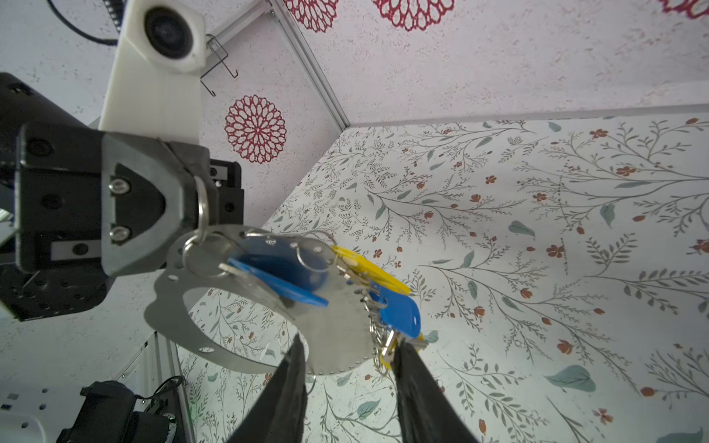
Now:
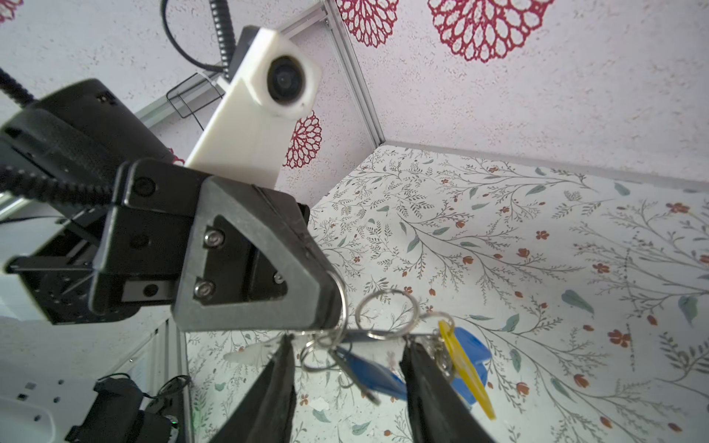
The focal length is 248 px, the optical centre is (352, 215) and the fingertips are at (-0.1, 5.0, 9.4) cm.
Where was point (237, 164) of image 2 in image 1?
[150, 128]
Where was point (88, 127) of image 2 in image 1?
[6, 118]
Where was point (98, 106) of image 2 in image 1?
[12, 96]
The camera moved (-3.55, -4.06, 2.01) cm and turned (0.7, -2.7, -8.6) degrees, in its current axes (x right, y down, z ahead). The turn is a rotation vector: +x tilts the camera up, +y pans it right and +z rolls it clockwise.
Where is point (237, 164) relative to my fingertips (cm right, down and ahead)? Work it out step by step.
Same point in image 1: (150, 128)
Lens distortion: small
Without the rotation = (150, 128) rotated by (-0.7, 2.7, 8.6) degrees = (184, 107)
Disparity in y = 107 − 164 = -57 px
Pixels from centre = 107 − 215 = -108 px
Depth = (focal length × move down − pixels from centre × move ahead) ÷ disparity = (248 × (-4.06) − (-108) × 2.01) ÷ (-57) = (-1006.88 − (-217.08)) ÷ (-57) = -789.8 ÷ (-57) = 13.9 cm
Right of the camera ≈ -6.4 cm
Down from the camera ≈ -2.7 cm
From the fingertips = (right, down, depth) − fingertips = (-6.4, -2.7, 13.9) − (-0.1, 5.0, 9.4) = (-6.3, -7.7, 4.5) cm
Is that point where the fingertips would close? no
